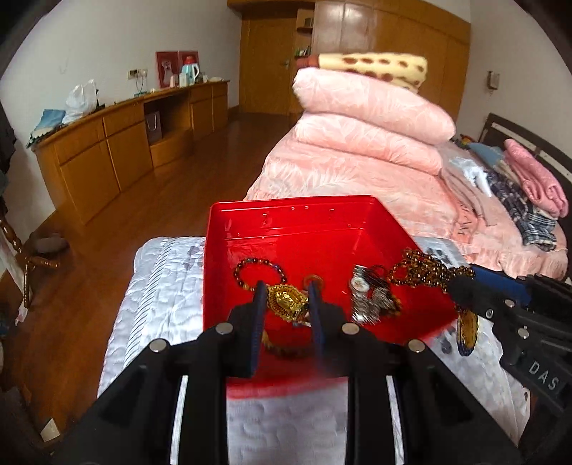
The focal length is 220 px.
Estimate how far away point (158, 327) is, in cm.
20.5
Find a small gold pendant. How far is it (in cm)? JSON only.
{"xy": [286, 300], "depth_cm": 12.3}
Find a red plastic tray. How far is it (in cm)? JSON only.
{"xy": [322, 236], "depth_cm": 34.0}
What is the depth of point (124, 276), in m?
0.785
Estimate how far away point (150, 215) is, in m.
1.102
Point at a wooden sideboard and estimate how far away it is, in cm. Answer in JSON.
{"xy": [120, 157], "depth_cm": 108.2}
